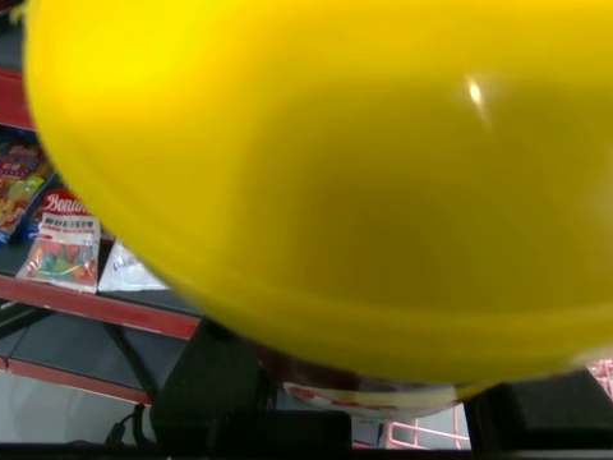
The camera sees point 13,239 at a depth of 697 mm.
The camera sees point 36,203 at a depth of 721 mm.
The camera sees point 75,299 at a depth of 669 mm.
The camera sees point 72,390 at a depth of 1044 mm.
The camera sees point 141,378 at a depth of 981 mm.
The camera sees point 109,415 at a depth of 1018 mm.
